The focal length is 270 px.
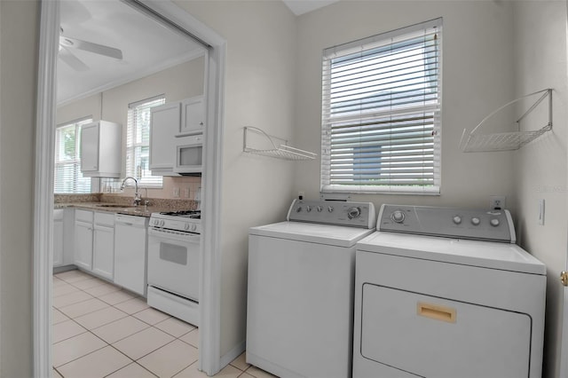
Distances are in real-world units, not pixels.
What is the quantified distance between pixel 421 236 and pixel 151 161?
9.78ft

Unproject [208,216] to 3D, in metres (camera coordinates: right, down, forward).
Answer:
(-0.50, 0.18, 1.79)

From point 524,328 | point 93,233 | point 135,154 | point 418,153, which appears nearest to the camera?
point 524,328

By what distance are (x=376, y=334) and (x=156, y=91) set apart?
12.9 ft

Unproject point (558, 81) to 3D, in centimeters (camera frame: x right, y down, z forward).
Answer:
(118, -46, 117)

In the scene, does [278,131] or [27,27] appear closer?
[27,27]

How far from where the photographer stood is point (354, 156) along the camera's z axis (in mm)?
2379

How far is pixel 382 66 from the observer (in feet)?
7.45

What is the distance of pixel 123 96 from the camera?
14.0ft

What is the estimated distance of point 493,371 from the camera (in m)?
1.22

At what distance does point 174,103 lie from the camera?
9.87 feet

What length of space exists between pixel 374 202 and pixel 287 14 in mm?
1873

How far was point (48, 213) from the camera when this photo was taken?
1.05 meters

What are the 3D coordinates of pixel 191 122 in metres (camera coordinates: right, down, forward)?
(-0.97, -0.70, 2.86)

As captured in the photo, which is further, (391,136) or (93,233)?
(93,233)

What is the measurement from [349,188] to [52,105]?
1.99 m

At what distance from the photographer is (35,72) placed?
1.02m

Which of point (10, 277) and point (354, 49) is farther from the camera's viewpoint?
point (354, 49)

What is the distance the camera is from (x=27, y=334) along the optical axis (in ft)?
3.40

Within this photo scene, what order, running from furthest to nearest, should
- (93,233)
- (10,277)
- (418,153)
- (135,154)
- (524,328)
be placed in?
(135,154) → (93,233) → (418,153) → (524,328) → (10,277)

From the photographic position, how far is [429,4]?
2051 millimetres

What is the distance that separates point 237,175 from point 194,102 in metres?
1.36

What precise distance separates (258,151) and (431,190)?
132 cm
